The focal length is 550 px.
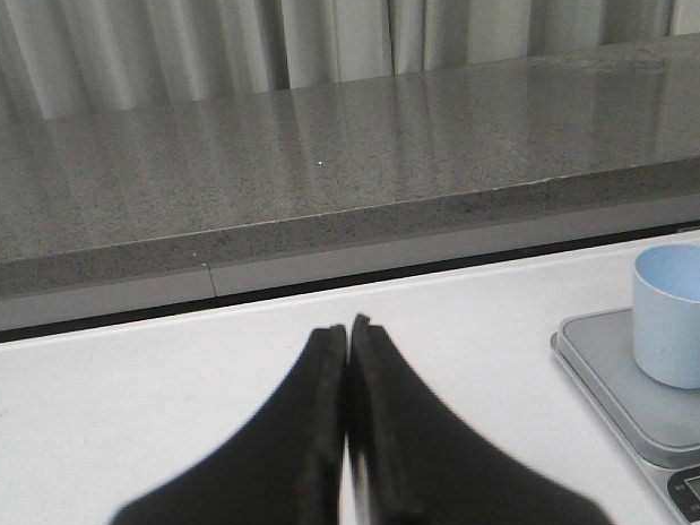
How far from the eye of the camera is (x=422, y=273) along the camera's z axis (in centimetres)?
63.5

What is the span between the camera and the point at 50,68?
1053mm

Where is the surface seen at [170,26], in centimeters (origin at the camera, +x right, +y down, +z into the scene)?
(-34.9, -45.7, 105.9)

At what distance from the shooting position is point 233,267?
59.7cm

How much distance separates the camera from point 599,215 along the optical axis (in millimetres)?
630

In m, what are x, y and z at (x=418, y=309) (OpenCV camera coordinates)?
(0.072, 0.049, 0.579)

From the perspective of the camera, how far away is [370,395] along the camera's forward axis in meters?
0.090

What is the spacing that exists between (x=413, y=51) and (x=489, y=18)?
179 millimetres

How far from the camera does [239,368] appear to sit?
20.77 inches

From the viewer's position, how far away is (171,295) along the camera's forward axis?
0.606 meters

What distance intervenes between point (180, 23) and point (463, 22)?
1.884 ft

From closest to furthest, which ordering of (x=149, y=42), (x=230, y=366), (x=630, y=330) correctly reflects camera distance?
(x=630, y=330) → (x=230, y=366) → (x=149, y=42)

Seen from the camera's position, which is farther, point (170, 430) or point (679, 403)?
point (170, 430)

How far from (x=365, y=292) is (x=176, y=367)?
0.210m

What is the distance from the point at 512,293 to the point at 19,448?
475mm

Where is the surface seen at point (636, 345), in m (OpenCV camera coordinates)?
(0.210, 0.061, 0.415)

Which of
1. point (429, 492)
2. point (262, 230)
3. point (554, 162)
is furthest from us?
point (554, 162)

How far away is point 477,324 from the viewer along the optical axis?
548mm

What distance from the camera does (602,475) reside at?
0.393 m

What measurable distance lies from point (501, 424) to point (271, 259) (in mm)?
287

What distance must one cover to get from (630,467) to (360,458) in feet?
1.224

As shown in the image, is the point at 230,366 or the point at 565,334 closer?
the point at 565,334
